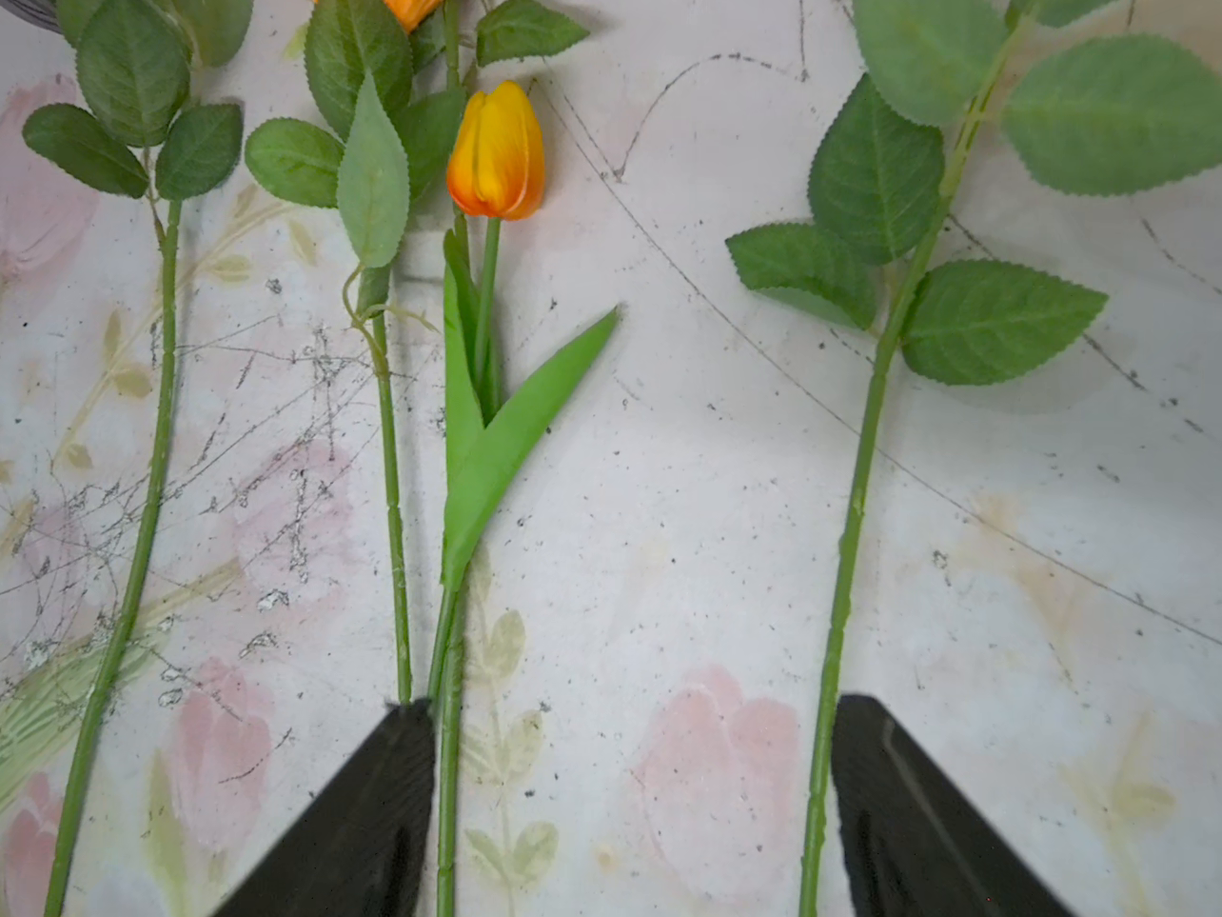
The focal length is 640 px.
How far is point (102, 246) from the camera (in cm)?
33.5
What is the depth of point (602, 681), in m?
0.225
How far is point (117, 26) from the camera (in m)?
0.276
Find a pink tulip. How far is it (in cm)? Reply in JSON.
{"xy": [36, 206], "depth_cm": 35.6}
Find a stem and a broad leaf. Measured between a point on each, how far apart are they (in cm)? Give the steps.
Stem: pixel (169, 242), depth ≈ 30.1 cm
Broad leaf: pixel (1121, 114), depth ≈ 14.9 cm
Gap across the image ≈ 33.1 cm
Depth gap = 30.1 − 14.9 = 15.2 cm
Total distance = √(gap across the image² + depth gap²) = √(33.1² + 15.2²) = 36.4 cm
